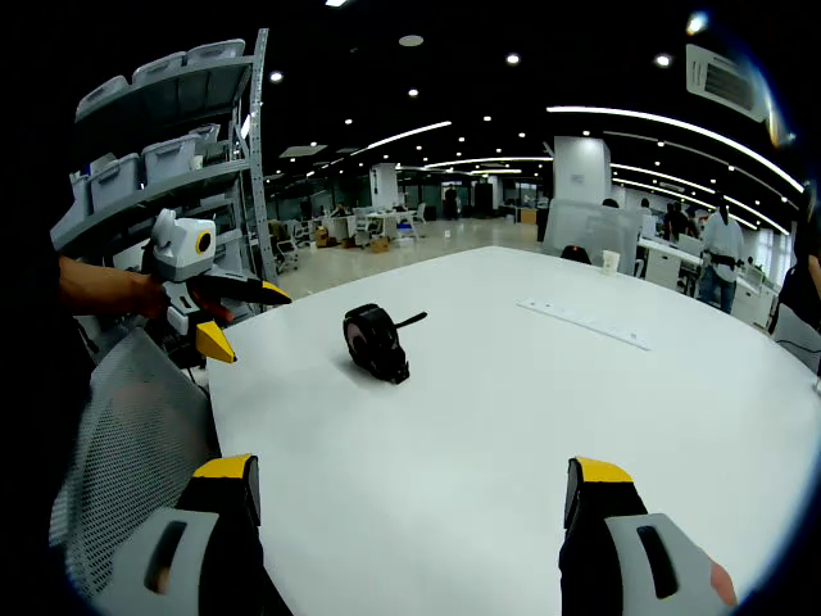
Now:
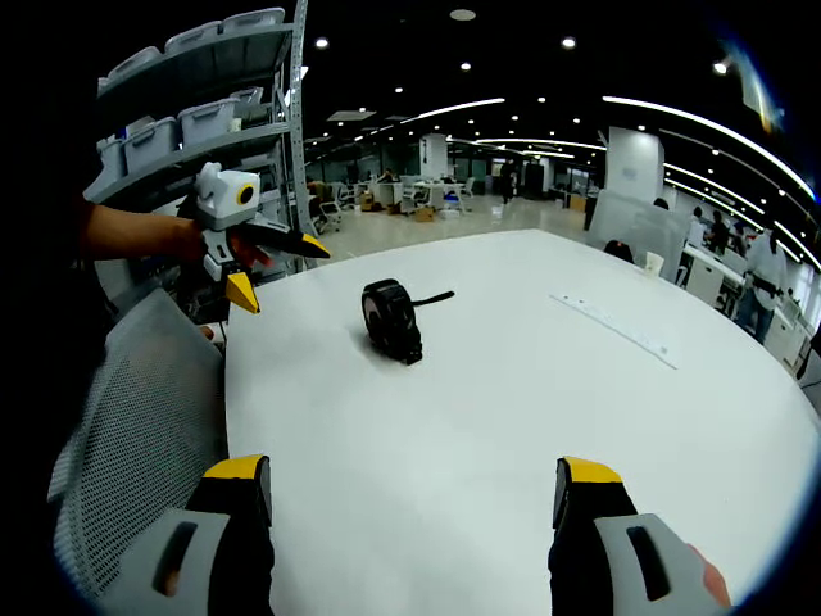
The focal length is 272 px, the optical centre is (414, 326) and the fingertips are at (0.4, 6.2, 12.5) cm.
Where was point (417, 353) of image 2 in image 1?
[404, 372]
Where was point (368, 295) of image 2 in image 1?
[351, 321]
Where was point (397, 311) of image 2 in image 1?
[381, 332]
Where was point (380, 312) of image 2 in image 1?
[365, 336]
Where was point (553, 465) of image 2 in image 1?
[563, 466]
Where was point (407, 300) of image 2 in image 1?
[389, 322]
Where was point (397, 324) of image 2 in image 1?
[382, 344]
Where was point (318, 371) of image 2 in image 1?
[309, 400]
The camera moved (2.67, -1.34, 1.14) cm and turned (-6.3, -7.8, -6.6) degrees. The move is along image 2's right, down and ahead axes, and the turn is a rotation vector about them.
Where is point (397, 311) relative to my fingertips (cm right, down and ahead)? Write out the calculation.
In image 1: (381, 332)
Lens distortion: small
Without the rotation = (381, 332) rotated by (6.3, 7.8, 6.6) degrees = (419, 300)
Disparity in x = 419 - 397 = 22 px
Pixels from centre = 419 - 414 = 5 px
Depth = (focal length × move right - pixels from centre × move ahead) / disparity = (272 × 2.67 - 5 × 1.14) / 22 = (726.24 - 5.7) / 22 = 720.54 / 22 = 32.8 cm
Right of the camera = (x - centre x) × depth / focal length = (397 - 414) × 32.8 / 272 = -2.0 cm
Down from the camera = (y - centre y) × depth / focal length = (311 - 326) × 32.8 / 272 = -1.8 cm
From the fingertips = (right, down, depth) - fingertips = (-2.0, -1.8, 32.8) - (0.4, 6.2, 12.5) = (-2.4, -8.0, 20.3) cm
Between the fingers? no
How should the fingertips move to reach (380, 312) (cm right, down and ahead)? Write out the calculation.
In image 1: (365, 336)
Lens distortion: small
Without the rotation = (365, 336) rotated by (6.3, 7.8, 6.6) degrees = (403, 303)
Disparity in x = 403 - 380 = 23 px
Pixels from centre = 403 - 414 = -11 px
Depth = (focal length × move right - pixels from centre × move ahead) / disparity = (272 × 2.67 - (-11) × 1.14) / 23 = (726.24 - (-12.54)) / 23 = 738.78 / 23 = 32.1 cm
Right of the camera = (x - centre x) × depth / focal length = (380 - 414) × 32.1 / 272 = -4.0 cm
Down from the camera = (y - centre y) × depth / focal length = (312 - 326) × 32.1 / 272 = -1.7 cm
From the fingertips = (right, down, depth) - fingertips = (-4.0, -1.7, 32.1) - (0.4, 6.2, 12.5) = (-4.4, -7.9, 19.6) cm
Between the fingers? no
